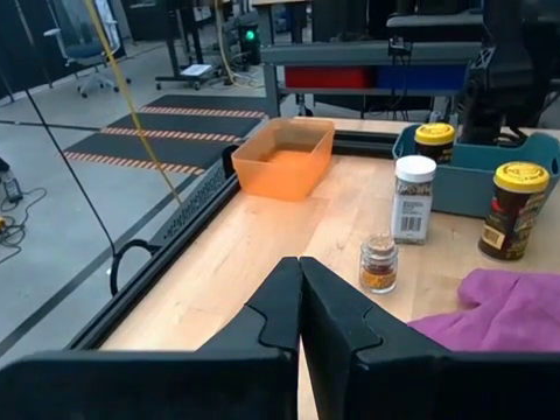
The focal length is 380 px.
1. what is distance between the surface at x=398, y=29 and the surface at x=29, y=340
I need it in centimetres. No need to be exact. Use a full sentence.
In the real scene, the surface at x=398, y=29 and the surface at x=29, y=340 are separated by 176 cm, point to point.
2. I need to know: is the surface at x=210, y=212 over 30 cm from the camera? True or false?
true
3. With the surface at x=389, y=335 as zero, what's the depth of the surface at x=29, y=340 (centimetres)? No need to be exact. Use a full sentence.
Along the optical axis, the surface at x=29, y=340 lies beyond the surface at x=389, y=335 by 141 cm.
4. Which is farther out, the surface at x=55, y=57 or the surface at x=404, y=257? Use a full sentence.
Comparing the surface at x=404, y=257 and the surface at x=55, y=57, the more distant object is the surface at x=55, y=57.
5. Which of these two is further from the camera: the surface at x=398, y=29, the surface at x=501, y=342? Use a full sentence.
Seen from the camera, of the surface at x=398, y=29 and the surface at x=501, y=342 the further one is the surface at x=398, y=29.
